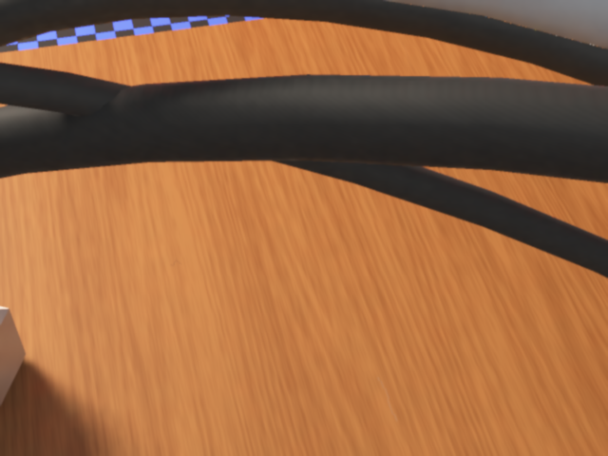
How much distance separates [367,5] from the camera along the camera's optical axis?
0.639 ft

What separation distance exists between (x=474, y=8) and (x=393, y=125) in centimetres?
2.4

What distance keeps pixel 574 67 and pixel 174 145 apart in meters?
0.10

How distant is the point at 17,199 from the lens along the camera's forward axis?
16.02 inches

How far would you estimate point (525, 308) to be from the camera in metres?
0.38

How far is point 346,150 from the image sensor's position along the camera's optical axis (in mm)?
116

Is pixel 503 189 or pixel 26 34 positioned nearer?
pixel 26 34

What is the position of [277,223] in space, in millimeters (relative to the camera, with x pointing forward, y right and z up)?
(405, -12, 2)

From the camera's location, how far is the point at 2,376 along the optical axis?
338mm

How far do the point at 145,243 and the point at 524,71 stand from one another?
0.724 ft

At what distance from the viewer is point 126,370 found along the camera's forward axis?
35.6 centimetres

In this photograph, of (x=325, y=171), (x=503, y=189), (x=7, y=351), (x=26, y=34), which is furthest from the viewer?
(x=503, y=189)

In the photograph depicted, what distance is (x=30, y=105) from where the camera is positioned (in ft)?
0.43

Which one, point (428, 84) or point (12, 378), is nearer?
point (428, 84)

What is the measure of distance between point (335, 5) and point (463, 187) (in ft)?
0.23

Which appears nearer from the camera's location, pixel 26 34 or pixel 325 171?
pixel 325 171

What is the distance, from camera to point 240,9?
0.20m

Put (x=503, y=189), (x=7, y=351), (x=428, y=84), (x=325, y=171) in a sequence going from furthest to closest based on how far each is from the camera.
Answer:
(x=503, y=189)
(x=7, y=351)
(x=325, y=171)
(x=428, y=84)

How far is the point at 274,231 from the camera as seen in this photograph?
403 mm

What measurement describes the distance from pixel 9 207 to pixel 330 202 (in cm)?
14.3

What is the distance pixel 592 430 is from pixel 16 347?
22.2 centimetres

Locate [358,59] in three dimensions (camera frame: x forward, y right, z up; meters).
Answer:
(0.477, 0.029, 0.088)

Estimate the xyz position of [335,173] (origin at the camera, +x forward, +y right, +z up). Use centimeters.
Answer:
(13.9, 0.5, 0.8)
